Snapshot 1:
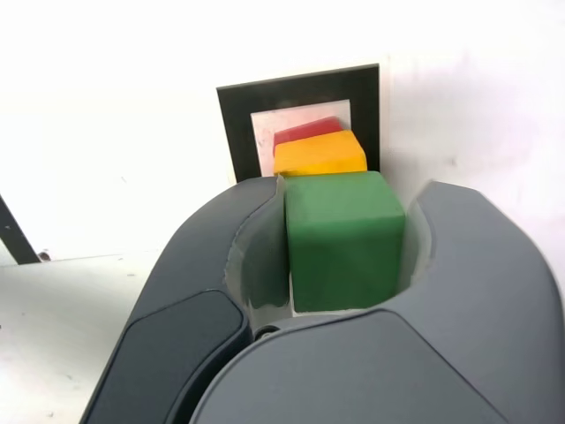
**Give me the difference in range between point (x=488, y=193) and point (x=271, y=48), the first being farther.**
Approximately 37 millimetres

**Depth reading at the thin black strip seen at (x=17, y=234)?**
Approximately 256 millimetres

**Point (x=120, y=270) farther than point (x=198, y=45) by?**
Approximately 77 millimetres

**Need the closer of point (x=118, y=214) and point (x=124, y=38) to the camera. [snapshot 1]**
Point (x=124, y=38)

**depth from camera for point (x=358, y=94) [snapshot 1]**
Approximately 204 millimetres

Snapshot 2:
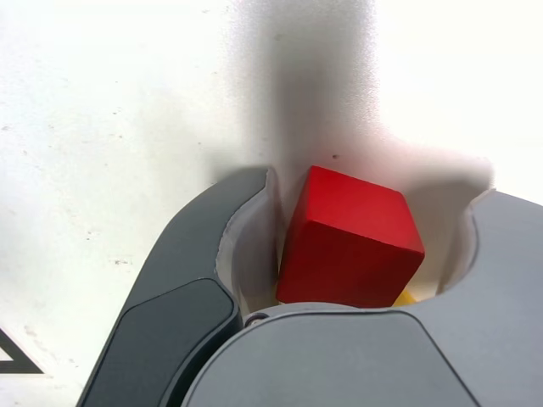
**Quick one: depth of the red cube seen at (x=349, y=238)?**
Approximately 105 millimetres

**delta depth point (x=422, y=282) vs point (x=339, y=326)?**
Approximately 102 millimetres

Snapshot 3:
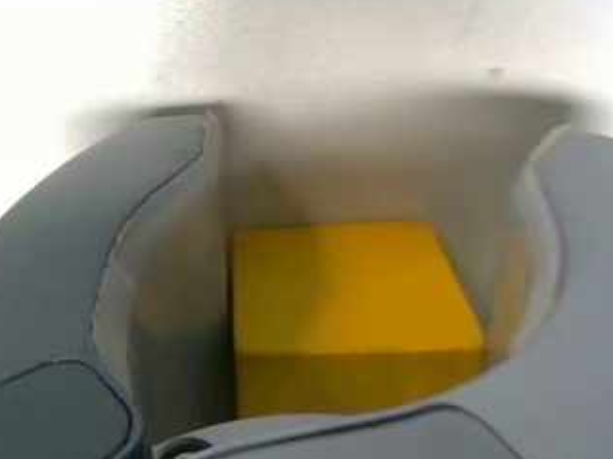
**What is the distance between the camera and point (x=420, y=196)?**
Approximately 140 millimetres

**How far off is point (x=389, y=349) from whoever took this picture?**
Approximately 117 millimetres

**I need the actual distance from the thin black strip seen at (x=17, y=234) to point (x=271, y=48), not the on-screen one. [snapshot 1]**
Approximately 230 millimetres

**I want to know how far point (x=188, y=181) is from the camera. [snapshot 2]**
Approximately 149 millimetres

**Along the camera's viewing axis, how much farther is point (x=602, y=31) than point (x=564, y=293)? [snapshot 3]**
Approximately 50 millimetres

